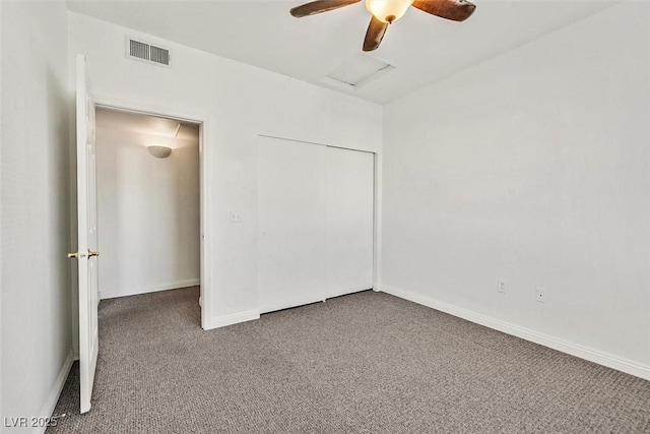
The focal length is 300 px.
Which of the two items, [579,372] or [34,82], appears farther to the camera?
[579,372]

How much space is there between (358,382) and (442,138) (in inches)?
106

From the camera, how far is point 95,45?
2316 mm

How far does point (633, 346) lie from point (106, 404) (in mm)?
3505

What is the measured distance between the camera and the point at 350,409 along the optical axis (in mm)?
1710

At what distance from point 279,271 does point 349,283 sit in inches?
43.3

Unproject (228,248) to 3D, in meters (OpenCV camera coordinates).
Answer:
(-0.97, 0.31, 2.96)

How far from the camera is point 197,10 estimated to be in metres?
2.22

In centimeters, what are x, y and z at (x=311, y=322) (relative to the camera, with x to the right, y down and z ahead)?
(-14, 107, 302)

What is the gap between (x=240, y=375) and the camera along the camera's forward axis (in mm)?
2049

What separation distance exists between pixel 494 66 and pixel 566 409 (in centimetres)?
284

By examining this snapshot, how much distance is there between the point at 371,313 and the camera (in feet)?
10.8

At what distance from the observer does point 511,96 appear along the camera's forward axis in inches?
109

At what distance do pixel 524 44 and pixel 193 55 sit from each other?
298cm

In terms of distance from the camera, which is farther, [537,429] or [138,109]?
[138,109]

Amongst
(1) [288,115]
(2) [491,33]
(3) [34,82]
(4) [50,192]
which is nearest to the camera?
(3) [34,82]

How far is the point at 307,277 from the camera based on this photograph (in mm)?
3553

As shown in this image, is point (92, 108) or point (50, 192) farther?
point (92, 108)

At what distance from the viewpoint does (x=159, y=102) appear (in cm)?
258

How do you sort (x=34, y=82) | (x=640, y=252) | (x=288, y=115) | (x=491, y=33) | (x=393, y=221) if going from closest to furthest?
1. (x=34, y=82)
2. (x=640, y=252)
3. (x=491, y=33)
4. (x=288, y=115)
5. (x=393, y=221)

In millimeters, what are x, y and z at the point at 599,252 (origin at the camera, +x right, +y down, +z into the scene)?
(2096, 271, 2266)

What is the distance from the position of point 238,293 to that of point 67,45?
2434 mm

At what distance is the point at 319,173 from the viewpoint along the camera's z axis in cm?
362
